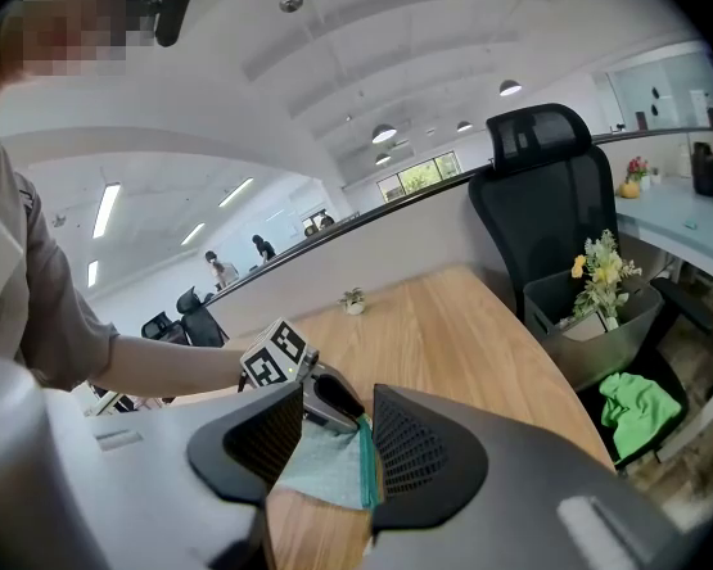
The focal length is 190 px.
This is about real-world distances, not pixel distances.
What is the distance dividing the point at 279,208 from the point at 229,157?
3708mm

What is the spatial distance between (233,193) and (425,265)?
16.973 ft

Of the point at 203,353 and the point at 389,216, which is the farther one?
the point at 389,216

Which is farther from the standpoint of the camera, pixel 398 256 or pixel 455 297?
pixel 398 256

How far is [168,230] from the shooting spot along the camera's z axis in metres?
4.222

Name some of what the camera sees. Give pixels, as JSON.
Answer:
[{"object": "pouch", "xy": [323, 466]}, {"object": "black chair", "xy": [547, 164]}]

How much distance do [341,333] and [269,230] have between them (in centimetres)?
566.7

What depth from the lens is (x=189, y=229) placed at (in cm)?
465.9

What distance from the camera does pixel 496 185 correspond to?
0.466 metres

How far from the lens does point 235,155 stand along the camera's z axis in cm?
163.1

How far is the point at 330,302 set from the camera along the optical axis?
0.796 meters

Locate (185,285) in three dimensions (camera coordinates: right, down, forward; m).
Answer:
(-5.234, -0.024, 4.707)

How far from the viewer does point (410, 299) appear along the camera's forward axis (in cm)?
56.6

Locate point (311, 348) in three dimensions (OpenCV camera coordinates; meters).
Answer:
(-0.069, 0.099, 0.287)

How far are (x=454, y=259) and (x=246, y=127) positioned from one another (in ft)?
8.450

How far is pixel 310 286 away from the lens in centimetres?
78.0

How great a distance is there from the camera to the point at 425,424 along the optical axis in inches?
2.45

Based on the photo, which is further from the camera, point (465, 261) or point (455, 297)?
point (465, 261)
